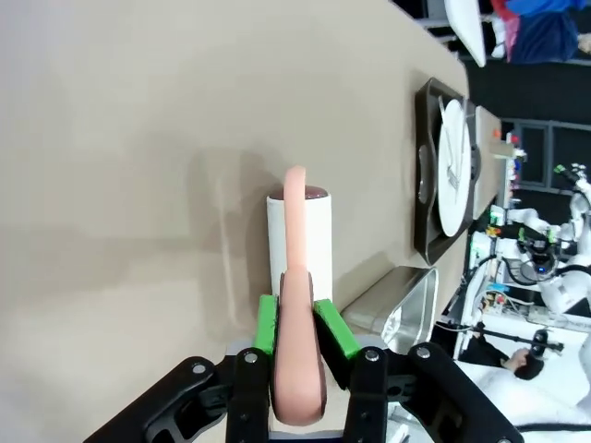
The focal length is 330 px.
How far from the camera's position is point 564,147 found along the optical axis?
304.4 cm

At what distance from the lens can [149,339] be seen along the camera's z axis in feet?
0.577

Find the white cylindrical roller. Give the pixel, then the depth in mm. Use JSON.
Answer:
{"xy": [319, 245], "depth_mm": 216}

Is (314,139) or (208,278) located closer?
(208,278)

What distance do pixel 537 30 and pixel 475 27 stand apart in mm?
1523

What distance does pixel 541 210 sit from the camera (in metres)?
3.411

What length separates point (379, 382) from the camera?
0.292ft

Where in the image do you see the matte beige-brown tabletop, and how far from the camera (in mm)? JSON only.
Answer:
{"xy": [112, 138], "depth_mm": 147}

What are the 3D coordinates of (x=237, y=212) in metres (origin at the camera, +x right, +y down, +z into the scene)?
(-0.037, -0.009, 0.218)

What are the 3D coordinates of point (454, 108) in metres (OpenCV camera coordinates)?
(0.282, -0.209, 0.521)

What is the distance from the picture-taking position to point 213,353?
216 millimetres

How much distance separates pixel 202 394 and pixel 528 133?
4524 millimetres

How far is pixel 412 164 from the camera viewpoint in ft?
1.461

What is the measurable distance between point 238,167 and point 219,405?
0.500ft

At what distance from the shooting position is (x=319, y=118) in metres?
0.272

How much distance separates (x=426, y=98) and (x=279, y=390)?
0.429 metres

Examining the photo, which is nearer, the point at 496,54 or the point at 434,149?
the point at 434,149

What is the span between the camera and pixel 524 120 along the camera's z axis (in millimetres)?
3284

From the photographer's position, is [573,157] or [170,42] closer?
[170,42]
